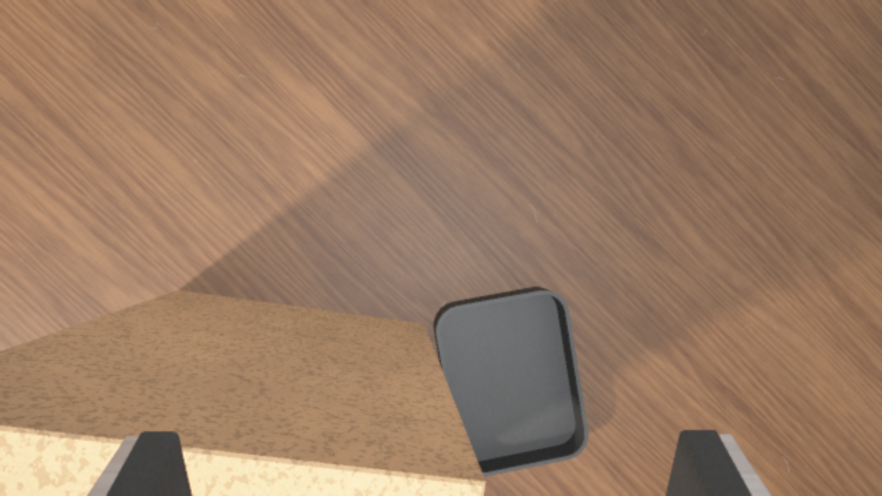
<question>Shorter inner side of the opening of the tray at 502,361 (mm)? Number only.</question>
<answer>68</answer>
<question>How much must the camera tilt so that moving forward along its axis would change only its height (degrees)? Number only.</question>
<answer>6</answer>
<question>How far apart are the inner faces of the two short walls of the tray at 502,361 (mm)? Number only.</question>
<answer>89</answer>
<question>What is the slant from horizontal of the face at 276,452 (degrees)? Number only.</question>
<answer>88</answer>
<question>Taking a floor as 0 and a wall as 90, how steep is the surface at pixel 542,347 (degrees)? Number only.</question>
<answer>0</answer>
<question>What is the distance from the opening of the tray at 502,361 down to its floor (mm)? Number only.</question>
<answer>18</answer>
